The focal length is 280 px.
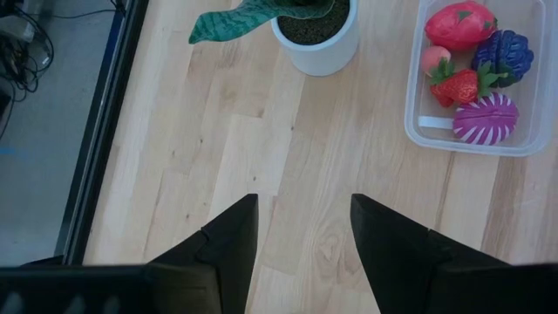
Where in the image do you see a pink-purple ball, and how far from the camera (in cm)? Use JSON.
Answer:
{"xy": [485, 118], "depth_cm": 27.4}

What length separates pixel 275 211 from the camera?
37.3 cm

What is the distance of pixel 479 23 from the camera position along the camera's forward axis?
28.1 cm

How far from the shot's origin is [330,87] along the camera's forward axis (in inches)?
14.47

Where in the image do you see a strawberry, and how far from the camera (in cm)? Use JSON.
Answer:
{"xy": [459, 85], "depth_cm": 27.7}

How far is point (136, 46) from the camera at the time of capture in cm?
46.8

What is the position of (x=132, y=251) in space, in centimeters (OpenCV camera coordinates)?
(-23.2, 14.3, 43.5)

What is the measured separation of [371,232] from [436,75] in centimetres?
28.3

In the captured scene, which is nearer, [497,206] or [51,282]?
[51,282]

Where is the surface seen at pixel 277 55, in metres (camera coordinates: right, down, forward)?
(-0.005, -0.145, 0.394)

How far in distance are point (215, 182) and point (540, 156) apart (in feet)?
1.257

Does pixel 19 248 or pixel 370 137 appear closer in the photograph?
pixel 370 137

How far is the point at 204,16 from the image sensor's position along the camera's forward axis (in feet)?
0.609

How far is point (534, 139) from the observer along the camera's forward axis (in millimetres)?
284

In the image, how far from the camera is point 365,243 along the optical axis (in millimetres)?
92

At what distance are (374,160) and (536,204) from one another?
16.7 centimetres

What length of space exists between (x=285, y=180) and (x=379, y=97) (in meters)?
0.159

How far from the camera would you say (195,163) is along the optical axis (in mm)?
416
